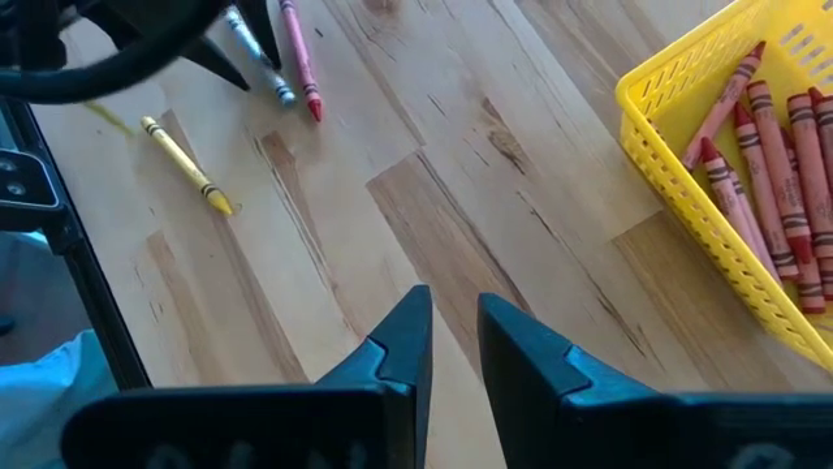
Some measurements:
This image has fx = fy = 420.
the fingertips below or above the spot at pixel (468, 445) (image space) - Above.
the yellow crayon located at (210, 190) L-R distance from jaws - 0.15 m to the left.
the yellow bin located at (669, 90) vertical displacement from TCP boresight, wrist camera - 0.05 m up.
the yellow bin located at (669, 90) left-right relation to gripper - Right.
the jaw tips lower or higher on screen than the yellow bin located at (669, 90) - Lower.
